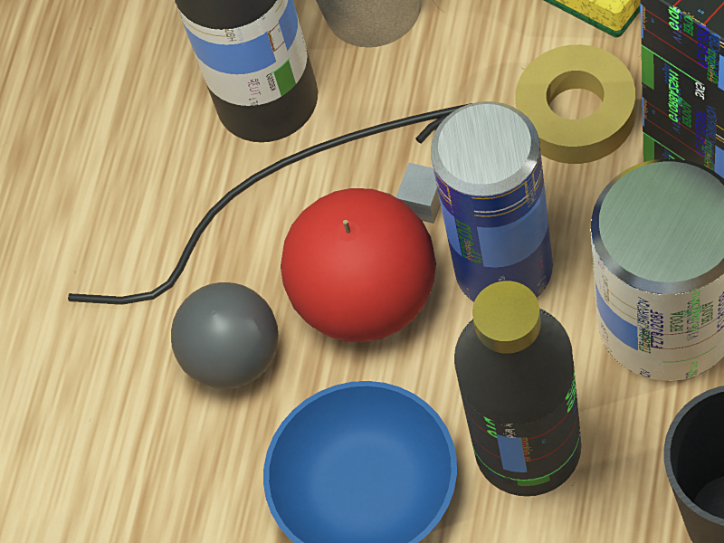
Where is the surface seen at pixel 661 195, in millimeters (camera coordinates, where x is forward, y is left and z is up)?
(965, -145, 37)

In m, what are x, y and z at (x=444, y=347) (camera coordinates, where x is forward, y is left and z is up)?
(1.065, -0.044, -0.040)

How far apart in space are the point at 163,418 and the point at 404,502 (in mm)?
141

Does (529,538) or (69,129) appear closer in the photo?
(529,538)

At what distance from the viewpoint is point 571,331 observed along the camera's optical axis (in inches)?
41.71

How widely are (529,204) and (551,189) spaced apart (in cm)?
12.3

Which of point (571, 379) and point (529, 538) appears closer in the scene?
point (571, 379)

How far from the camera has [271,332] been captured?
1.041 meters

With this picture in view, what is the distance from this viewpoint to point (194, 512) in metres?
1.041

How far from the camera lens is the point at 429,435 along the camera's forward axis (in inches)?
40.44

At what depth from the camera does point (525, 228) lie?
0.995m

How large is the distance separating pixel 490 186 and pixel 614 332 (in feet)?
0.377

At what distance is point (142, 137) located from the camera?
1.152m

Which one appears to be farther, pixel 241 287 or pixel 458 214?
pixel 241 287

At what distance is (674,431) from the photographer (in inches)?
36.77

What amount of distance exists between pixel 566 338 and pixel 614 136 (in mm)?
196

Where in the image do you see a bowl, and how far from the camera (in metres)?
[360,467], 1.036 metres

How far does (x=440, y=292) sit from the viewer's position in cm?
108.0

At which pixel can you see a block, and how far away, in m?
(420, 192), 1.087 m
